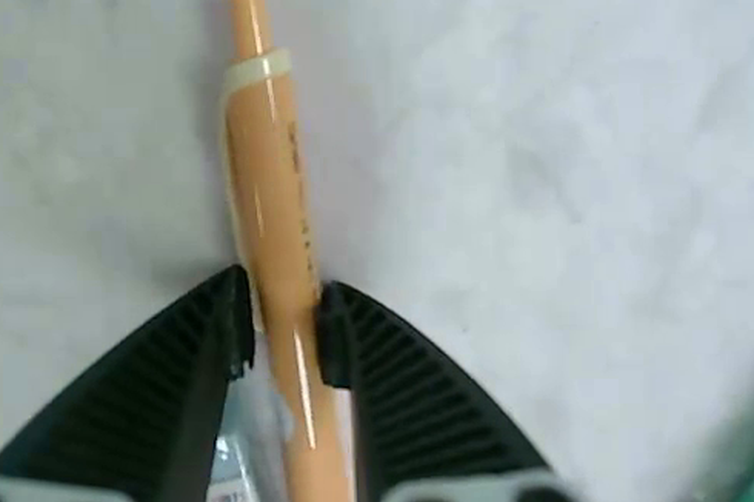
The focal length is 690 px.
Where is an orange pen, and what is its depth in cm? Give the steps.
Location: (268, 167)
Opposite edges: (249, 275), (316, 265)
Apparent size = √((316 − 249)² + (275 − 265)²) = 68 px
Real size ≈ 1.2 cm
Distance = focal length × real size / apparent size = 690 × 1.2 / 68 = 12.2 cm
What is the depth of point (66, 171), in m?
0.114
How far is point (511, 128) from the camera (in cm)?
11.3
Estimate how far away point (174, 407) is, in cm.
9.2
